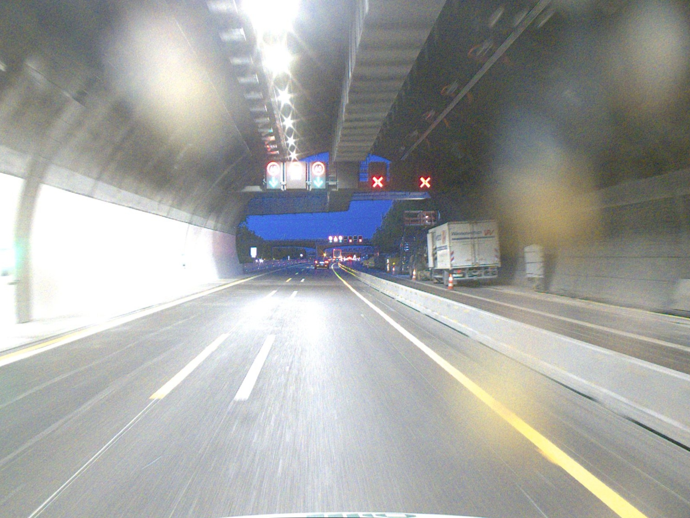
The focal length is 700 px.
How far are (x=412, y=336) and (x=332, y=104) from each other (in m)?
19.2

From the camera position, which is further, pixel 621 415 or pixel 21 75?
pixel 21 75

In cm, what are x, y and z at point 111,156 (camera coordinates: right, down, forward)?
(-648, -271, 1913)

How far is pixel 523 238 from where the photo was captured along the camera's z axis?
35.2 metres

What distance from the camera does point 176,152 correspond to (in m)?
24.6

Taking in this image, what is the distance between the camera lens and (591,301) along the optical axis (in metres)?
23.5

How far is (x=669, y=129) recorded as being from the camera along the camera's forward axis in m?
18.6

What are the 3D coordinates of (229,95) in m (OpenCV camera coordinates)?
(-3.93, -5.31, 23.60)

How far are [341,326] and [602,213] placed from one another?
13.8m

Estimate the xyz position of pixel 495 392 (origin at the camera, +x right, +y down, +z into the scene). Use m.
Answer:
(1.72, 1.46, 8.06)

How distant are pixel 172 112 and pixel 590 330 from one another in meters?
13.2

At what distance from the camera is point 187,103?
21318 millimetres

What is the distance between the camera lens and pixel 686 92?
1685 cm

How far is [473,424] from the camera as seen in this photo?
21.4 ft

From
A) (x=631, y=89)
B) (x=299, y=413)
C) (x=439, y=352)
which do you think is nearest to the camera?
(x=299, y=413)

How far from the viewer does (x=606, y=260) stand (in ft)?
82.7

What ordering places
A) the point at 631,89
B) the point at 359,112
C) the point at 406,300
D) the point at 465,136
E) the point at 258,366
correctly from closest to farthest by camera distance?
1. the point at 258,366
2. the point at 631,89
3. the point at 406,300
4. the point at 359,112
5. the point at 465,136

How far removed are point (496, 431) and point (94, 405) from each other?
406cm

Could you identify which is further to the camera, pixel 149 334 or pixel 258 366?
pixel 149 334

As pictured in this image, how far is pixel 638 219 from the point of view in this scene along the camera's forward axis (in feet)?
74.5

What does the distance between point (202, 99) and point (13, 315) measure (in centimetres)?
969

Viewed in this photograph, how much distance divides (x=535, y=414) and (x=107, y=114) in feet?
43.9

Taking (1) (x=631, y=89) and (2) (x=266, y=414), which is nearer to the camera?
(2) (x=266, y=414)
